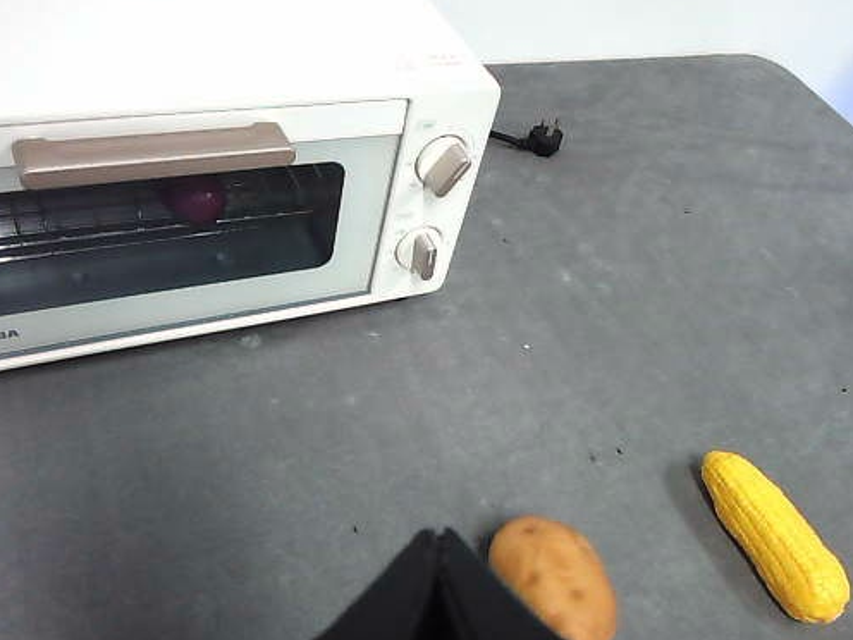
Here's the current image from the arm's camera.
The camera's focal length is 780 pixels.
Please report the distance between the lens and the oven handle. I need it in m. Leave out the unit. 0.367
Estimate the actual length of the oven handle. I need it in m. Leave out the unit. 0.132
